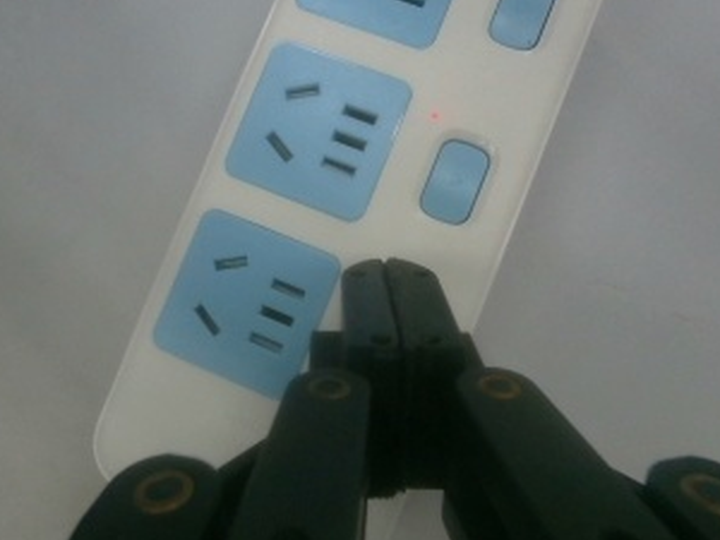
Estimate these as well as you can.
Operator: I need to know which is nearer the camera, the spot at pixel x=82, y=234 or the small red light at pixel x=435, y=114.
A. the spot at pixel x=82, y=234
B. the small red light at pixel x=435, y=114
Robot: B
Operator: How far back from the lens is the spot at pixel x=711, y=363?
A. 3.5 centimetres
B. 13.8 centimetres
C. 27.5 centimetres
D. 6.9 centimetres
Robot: B
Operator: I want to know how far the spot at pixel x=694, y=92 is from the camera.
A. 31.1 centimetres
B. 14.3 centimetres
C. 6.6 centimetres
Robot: B
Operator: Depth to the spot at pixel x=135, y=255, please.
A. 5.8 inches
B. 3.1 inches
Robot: A
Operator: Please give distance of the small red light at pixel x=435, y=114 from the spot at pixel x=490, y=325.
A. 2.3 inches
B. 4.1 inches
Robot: A
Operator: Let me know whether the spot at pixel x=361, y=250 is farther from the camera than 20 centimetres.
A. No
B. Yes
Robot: A
